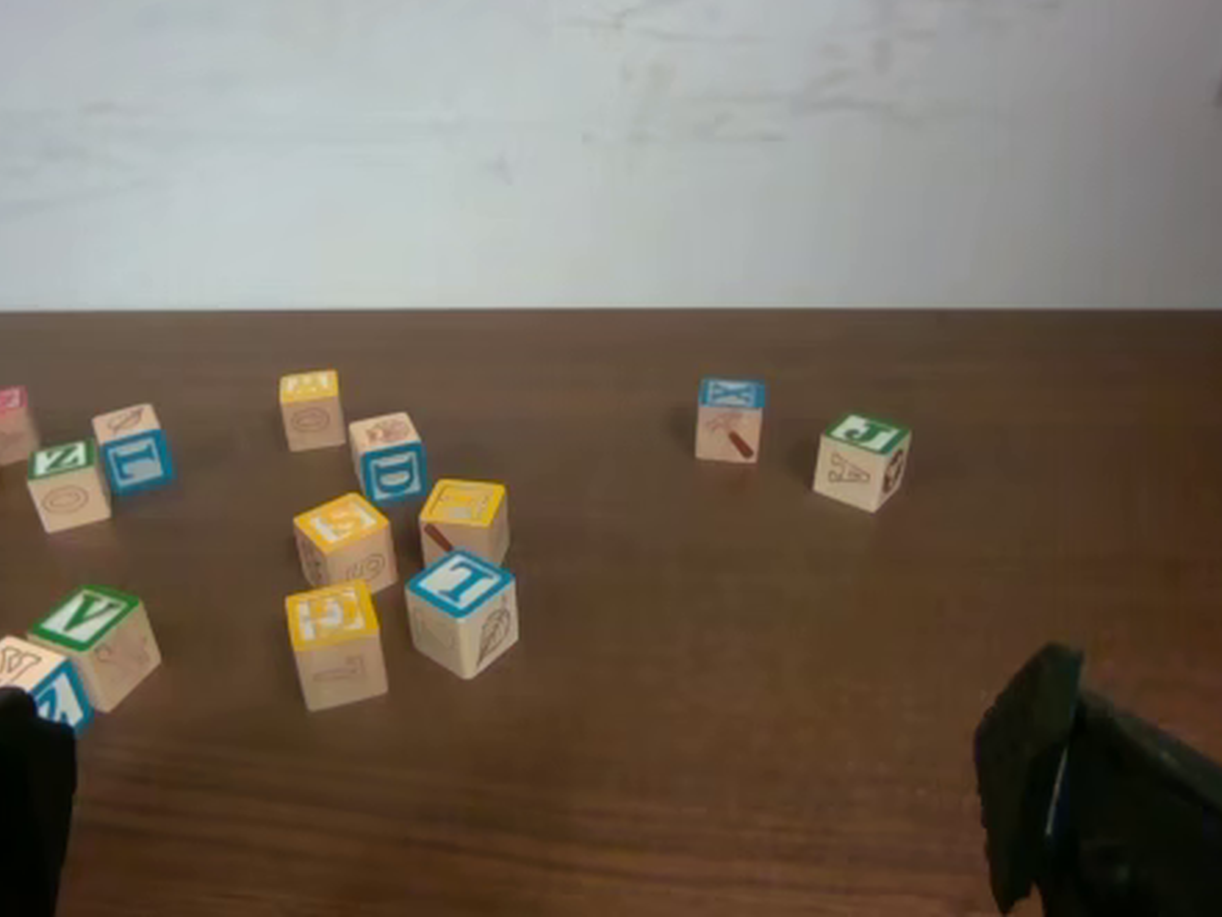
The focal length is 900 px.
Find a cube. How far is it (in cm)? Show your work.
Position in the image: (336, 635)
Edges: (325, 587), (349, 701)
Size in pixels = √((349 - 325)² + (701 - 587)²) = 116 px
Real size ≈ 4.1 cm
Depth = focal length · real size / size in pixels = 900 · 4.1 / 116 = 31.8 cm
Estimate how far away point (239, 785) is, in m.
0.296
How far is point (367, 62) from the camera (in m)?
0.562
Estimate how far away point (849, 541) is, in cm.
38.9
